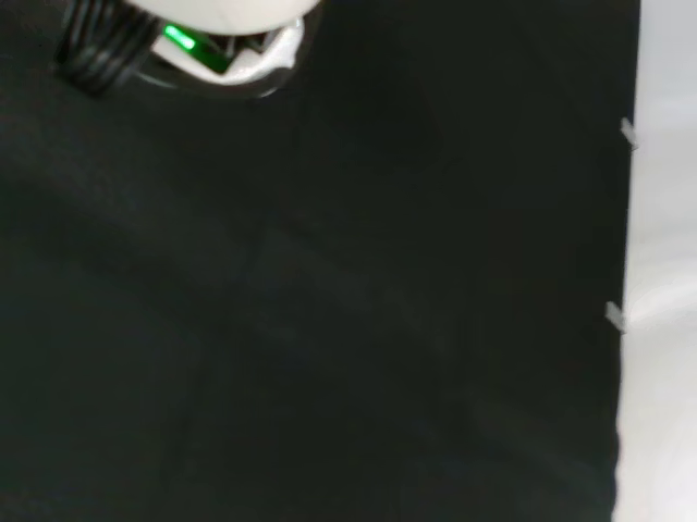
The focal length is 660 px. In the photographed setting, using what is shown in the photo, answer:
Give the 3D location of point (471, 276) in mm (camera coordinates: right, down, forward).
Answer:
(99, 12, 553)

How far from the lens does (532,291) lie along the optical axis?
62.1cm

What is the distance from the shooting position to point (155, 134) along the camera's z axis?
0.354 m

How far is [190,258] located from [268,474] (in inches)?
5.13

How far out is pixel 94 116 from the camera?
1.084ft

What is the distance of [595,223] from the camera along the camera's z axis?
2.433 feet

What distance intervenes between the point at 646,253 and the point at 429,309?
1.285 feet

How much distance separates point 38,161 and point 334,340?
205mm

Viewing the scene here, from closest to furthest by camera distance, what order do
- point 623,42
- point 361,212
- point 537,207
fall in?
point 361,212, point 537,207, point 623,42

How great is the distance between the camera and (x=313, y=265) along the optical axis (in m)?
0.424

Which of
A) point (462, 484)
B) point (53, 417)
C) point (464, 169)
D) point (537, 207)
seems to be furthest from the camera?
point (537, 207)

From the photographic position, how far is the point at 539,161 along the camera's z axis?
0.667 m

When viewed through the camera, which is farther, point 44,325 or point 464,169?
point 464,169

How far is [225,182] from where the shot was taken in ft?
1.256

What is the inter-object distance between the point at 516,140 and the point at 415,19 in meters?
0.165

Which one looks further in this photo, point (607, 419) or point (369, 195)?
point (607, 419)

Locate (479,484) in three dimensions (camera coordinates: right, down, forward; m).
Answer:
(0.100, 0.174, 0.521)

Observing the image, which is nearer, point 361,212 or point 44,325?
point 44,325

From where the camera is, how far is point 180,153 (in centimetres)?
36.3

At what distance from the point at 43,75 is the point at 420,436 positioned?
331mm

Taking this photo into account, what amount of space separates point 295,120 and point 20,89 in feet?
0.555

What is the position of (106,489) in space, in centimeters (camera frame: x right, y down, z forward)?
(-11.4, 10.6, 31.1)

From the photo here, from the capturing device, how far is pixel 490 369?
55.4 cm
